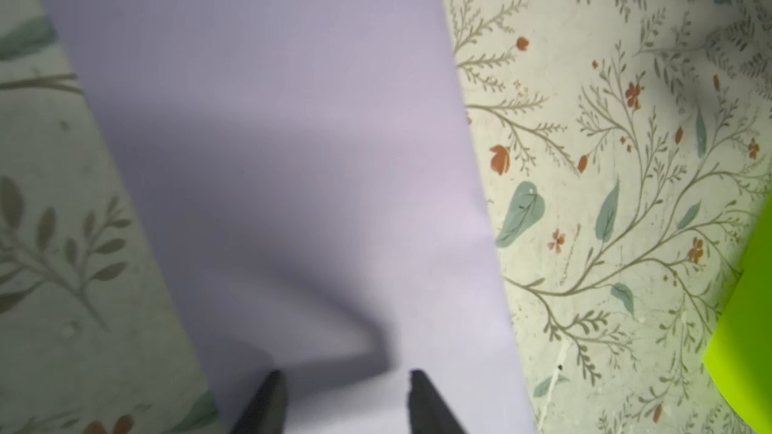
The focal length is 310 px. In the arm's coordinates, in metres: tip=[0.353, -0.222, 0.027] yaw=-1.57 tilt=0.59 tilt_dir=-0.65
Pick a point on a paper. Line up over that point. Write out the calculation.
Paper: at (264, 60)
Spot straight below the gripper: (333, 368)
Error right in the picture: about -0.023 m
Error up in the picture: about 0.093 m
Picture right, in the arm's axes = (cos(yaw), sin(yaw)) = (cos(-1.57), sin(-1.57)) = (0.001, -1.000)
Picture up, in the arm's axes = (-sin(yaw), cos(yaw)) = (1.000, 0.001)
Move = error right * picture right + error up * picture up = -0.023 * (0.001, -1.000) + 0.093 * (1.000, 0.001) = (0.093, 0.023) m
Goal = tip + move = (0.353, -0.222) + (0.093, 0.023) = (0.446, -0.199) m
Length of the move = sqrt(0.093^2 + 0.023^2) = 0.096 m
Lined up before moving (within 0.02 m)? 0.096 >= 0.02, so no
